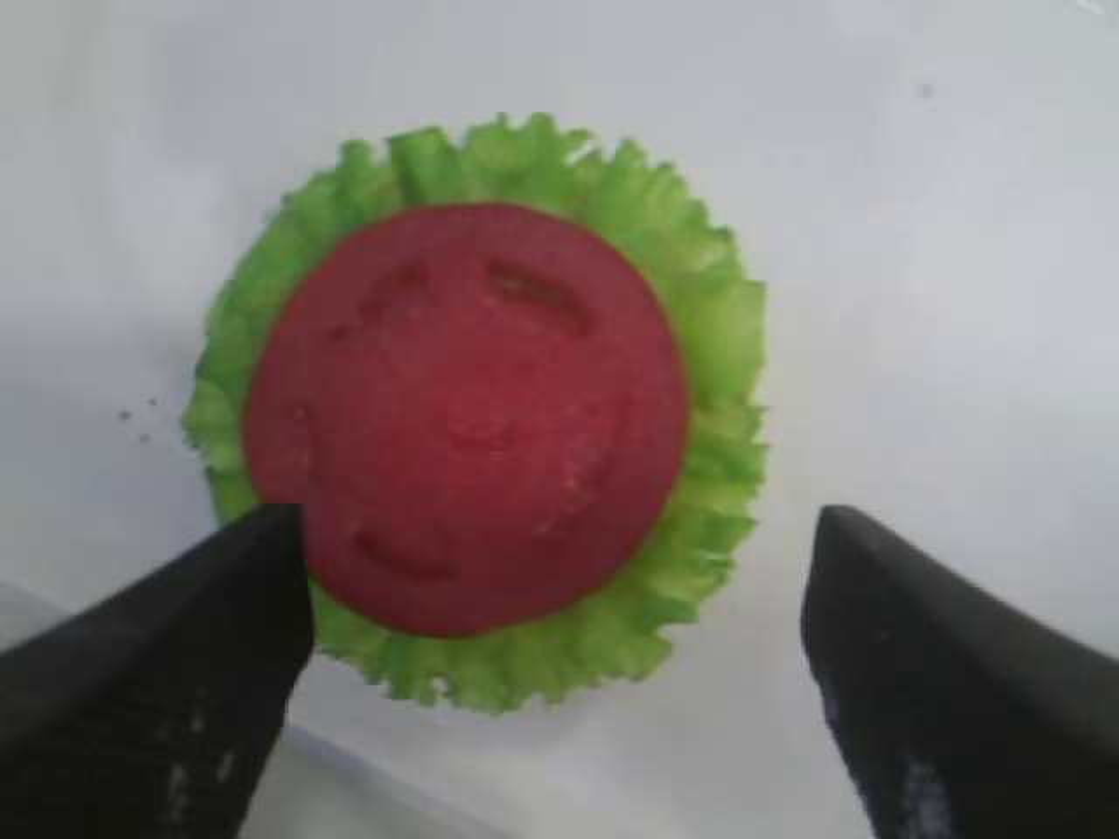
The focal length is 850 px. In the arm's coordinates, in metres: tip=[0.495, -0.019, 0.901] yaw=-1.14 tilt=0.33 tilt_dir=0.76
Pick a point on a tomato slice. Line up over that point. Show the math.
Tomato slice: at (464, 411)
Where the gripper would land: (580, 516)
Gap right in the picture ≈ -0.022 m
Gap up in the picture ≈ 0.020 m
Picture right, in the arm's axes = (cos(yaw), sin(yaw)) = (cos(-1.14), sin(-1.14)) = (0.418, -0.909)
Picture up, in the arm's axes = (-sin(yaw), cos(yaw)) = (0.909, 0.418)
Move = gap right × picture right + gap up × picture up = -0.022 × (0.418, -0.909) + 0.020 × (0.909, 0.418) = (0.009, 0.028) m
Target = tip + move = (0.495, -0.019) + (0.009, 0.028) = (0.504, 0.009) m
Length of the move = √(0.009² + 0.028²) = 0.029 m
Already lined up (within 0.02 m)? 0.029 ≥ 0.02, so no
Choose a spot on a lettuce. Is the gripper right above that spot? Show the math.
Lettuce: at (708, 315)
Where the gripper would land: (580, 516)
Gap right in the picture ≈ 0.023 m
Gap up in the picture ≈ 0.038 m
Picture right, in the arm's axes = (cos(yaw), sin(yaw)) = (cos(-1.14), sin(-1.14)) = (0.418, -0.909)
Picture up, in the arm's axes = (-sin(yaw), cos(yaw)) = (0.909, 0.418)
Move = gap right × picture right + gap up × picture up = 0.023 × (0.418, -0.909) + 0.038 × (0.909, 0.418) = (0.044, -0.005) m
Target = tip + move = (0.495, -0.019) + (0.044, -0.005) = (0.539, -0.024) m
Length of the move = √(0.044² + (-0.005)²) = 0.044 m
Lined up (within 0.02 m)? 0.044 ≥ 0.02, so no
